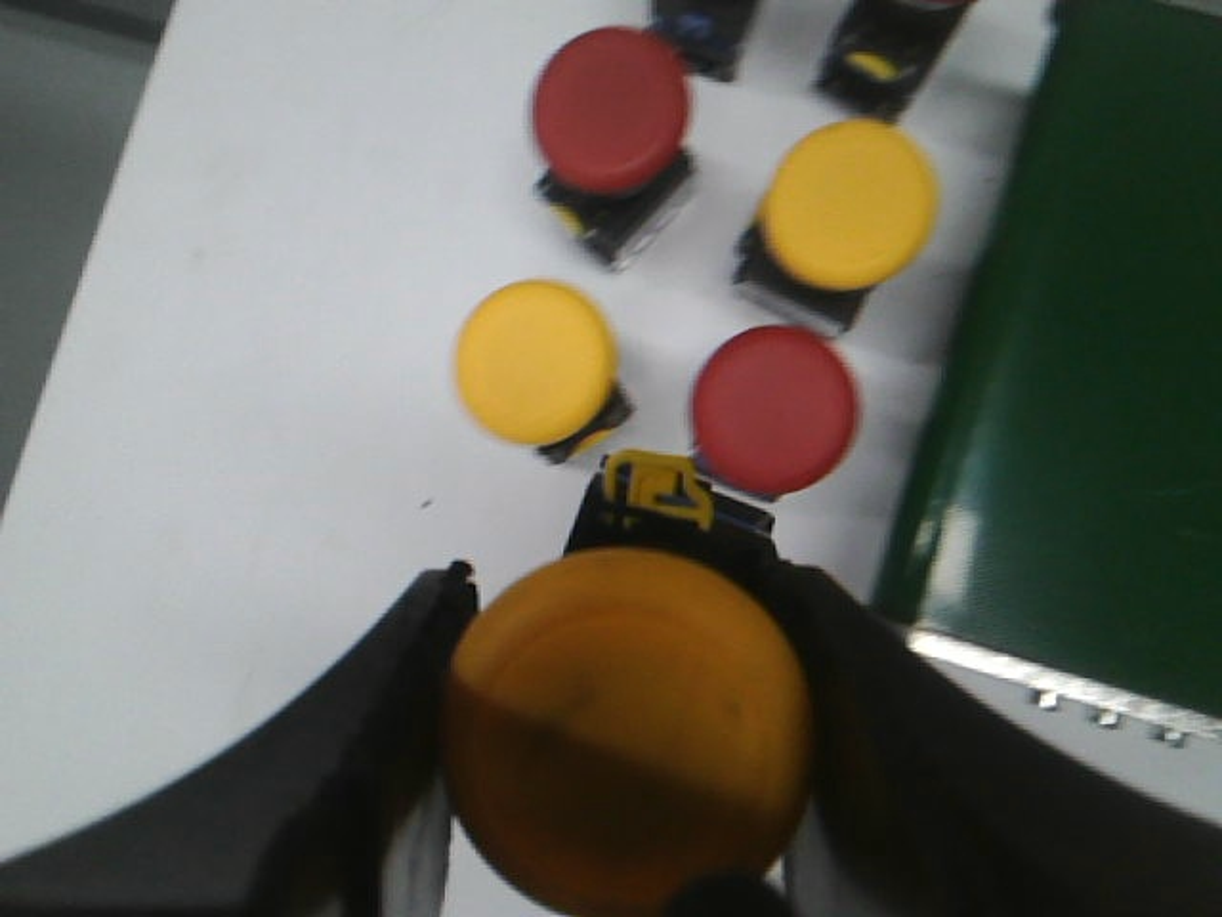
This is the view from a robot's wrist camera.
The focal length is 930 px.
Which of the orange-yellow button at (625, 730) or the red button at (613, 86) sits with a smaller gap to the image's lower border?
The orange-yellow button
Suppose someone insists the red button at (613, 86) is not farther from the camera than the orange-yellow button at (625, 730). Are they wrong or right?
Wrong
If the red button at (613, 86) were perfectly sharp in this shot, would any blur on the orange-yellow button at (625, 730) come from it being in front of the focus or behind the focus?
In front of the focus
